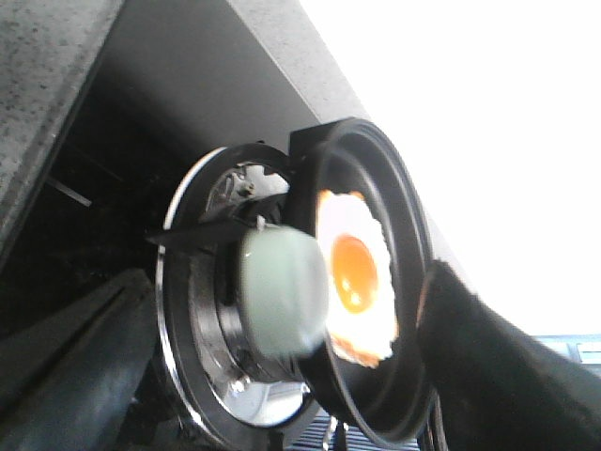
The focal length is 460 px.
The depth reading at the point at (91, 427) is 79mm.
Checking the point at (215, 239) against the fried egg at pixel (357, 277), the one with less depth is the point at (215, 239).
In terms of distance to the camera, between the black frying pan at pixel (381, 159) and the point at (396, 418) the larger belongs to the black frying pan at pixel (381, 159).
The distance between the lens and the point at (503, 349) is 77mm.
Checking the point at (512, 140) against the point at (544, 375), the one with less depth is the point at (544, 375).
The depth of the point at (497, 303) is 993mm.
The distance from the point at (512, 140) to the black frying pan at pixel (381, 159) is 321mm.
